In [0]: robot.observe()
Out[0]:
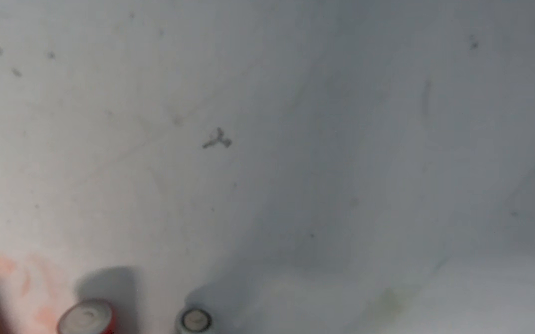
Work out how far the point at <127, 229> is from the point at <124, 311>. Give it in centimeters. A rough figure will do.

2 centimeters

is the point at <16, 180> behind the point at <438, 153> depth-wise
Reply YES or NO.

NO

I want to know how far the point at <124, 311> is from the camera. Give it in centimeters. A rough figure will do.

8 centimeters

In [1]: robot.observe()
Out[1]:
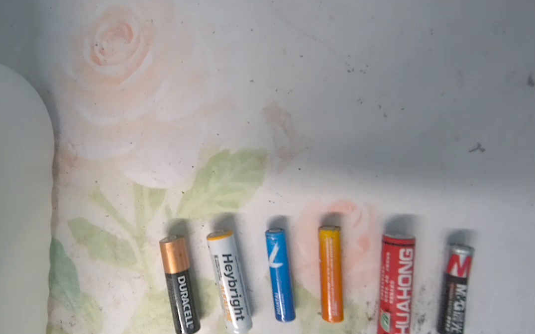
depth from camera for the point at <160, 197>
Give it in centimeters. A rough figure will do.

18 centimeters

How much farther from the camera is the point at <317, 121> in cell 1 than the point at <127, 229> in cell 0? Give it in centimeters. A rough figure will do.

10 centimeters

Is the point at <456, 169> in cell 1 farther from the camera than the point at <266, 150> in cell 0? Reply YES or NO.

YES

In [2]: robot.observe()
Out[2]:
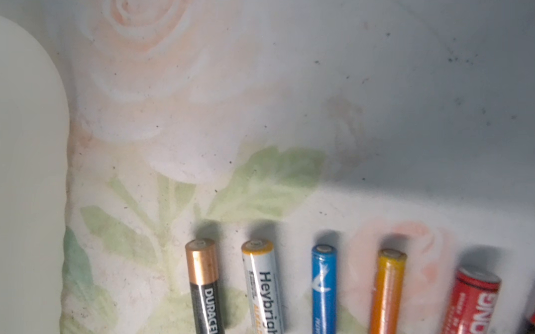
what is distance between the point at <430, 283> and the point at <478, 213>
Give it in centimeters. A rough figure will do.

3 centimeters

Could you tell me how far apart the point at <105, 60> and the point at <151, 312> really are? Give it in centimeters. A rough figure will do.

12 centimeters

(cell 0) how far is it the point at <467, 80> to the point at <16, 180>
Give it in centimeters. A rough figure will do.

10 centimeters

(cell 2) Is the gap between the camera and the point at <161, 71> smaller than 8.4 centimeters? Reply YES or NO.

NO

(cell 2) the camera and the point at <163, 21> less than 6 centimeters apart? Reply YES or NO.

NO

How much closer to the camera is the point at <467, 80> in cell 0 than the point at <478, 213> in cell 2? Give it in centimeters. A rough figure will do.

7 centimeters

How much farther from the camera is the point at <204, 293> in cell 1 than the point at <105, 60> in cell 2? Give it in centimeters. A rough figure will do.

4 centimeters

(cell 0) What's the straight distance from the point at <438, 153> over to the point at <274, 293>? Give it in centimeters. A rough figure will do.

5 centimeters

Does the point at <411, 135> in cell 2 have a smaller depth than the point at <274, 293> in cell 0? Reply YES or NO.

NO

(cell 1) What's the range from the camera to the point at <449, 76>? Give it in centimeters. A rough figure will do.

18 centimeters

